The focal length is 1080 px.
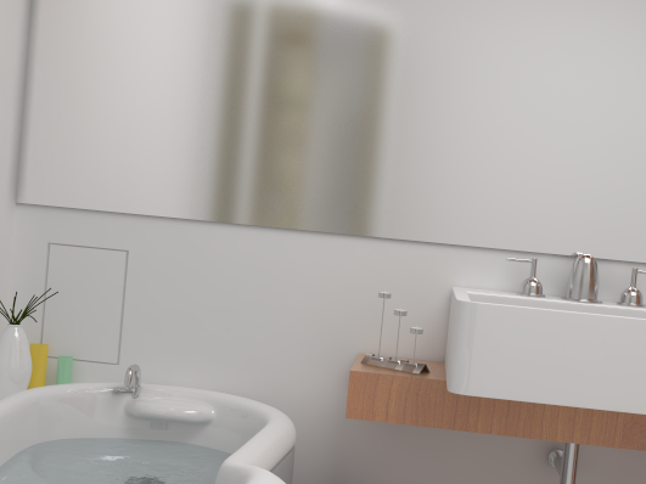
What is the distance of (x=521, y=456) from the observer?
3023 mm

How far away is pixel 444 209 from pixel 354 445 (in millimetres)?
719

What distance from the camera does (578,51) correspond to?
2.98 meters

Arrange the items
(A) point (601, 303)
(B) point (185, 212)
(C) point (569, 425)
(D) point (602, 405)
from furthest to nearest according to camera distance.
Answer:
(B) point (185, 212)
(A) point (601, 303)
(C) point (569, 425)
(D) point (602, 405)

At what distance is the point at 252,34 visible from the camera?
307 cm

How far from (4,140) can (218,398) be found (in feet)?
3.06

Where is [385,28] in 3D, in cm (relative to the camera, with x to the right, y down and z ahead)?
(17, -60, 303)

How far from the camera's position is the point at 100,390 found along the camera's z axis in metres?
2.96

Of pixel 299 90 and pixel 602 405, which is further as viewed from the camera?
pixel 299 90

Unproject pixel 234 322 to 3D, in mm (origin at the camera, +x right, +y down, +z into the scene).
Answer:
(-255, 233, 3096)

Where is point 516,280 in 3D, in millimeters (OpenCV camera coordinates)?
(542, 108, 3016)

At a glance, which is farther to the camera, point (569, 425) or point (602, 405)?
point (569, 425)

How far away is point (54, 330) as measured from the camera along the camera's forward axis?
315cm

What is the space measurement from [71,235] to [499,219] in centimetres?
123

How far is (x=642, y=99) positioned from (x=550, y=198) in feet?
1.21

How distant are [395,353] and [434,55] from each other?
0.84 metres

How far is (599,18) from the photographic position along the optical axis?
297 centimetres

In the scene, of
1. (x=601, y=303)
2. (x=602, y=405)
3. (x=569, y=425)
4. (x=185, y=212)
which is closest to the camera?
(x=602, y=405)

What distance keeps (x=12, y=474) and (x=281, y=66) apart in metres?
1.33

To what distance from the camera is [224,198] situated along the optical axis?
3085mm

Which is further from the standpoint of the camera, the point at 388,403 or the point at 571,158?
the point at 571,158

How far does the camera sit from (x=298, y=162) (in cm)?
306

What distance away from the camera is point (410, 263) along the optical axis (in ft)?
9.99
